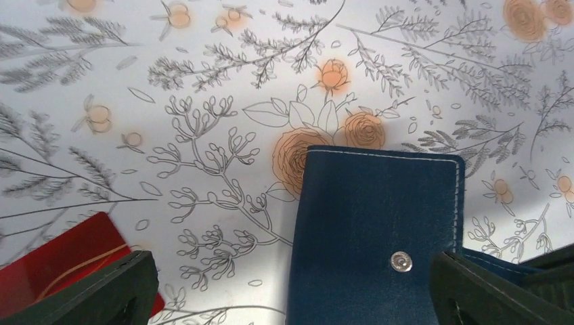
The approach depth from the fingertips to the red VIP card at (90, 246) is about 3.0 centimeters.
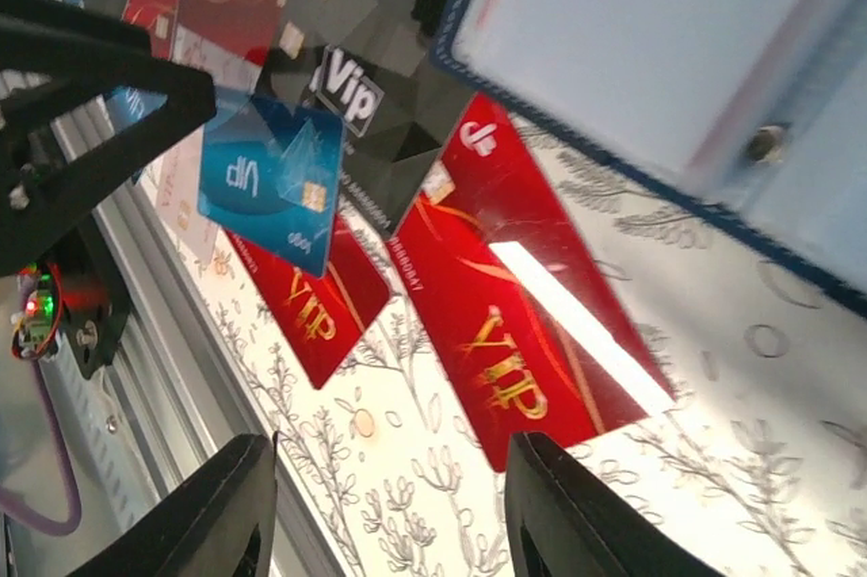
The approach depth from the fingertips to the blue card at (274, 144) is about 13.0 centimeters.
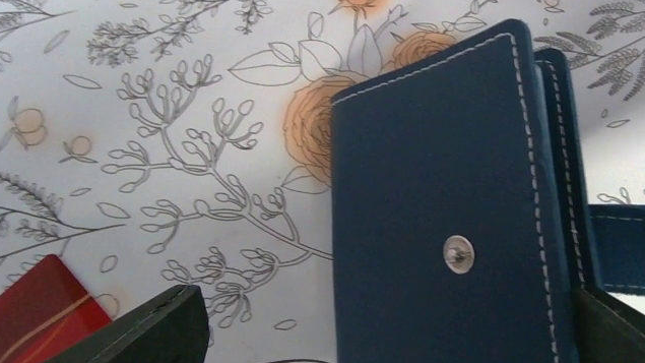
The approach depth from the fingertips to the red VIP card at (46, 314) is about 3.1 centimeters.
